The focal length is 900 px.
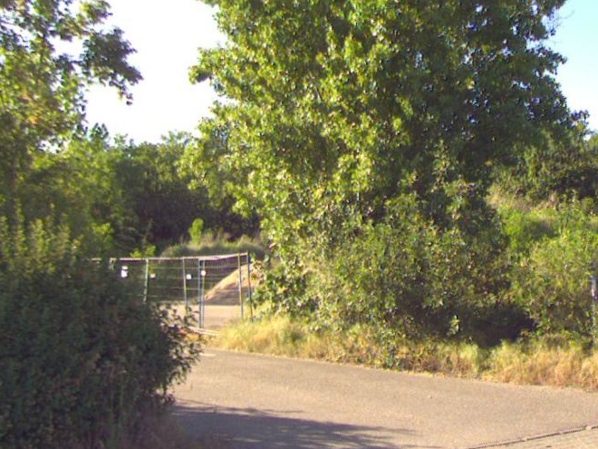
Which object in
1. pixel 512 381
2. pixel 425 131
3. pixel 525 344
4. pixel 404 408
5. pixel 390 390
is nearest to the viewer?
pixel 404 408

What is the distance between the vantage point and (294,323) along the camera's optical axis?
61.1ft

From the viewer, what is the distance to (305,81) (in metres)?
17.8

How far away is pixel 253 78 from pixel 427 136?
5.03m

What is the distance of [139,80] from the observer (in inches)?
255

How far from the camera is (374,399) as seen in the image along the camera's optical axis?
10.5m

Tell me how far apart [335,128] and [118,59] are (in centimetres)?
1002

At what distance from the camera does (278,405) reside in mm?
10130

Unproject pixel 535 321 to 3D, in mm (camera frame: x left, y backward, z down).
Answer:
(-4052, -15420, 1613)

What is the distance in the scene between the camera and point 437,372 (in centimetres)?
1358

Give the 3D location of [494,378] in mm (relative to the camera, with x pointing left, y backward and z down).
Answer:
(-2793, -12793, 2118)

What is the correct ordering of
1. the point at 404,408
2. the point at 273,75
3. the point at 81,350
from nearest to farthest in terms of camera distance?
1. the point at 81,350
2. the point at 404,408
3. the point at 273,75

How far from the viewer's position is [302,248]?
59.8 ft

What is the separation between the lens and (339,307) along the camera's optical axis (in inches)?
632

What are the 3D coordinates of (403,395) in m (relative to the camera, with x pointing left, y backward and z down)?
(-1.27, -10.86, 2.00)

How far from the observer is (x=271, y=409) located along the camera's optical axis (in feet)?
32.2

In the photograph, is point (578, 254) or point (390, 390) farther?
point (578, 254)

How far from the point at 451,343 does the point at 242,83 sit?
26.4ft

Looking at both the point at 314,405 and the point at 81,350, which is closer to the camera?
the point at 81,350

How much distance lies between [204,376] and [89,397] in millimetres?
6746

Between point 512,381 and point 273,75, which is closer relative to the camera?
point 512,381

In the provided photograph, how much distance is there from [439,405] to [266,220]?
9942 millimetres

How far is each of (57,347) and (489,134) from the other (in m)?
12.2
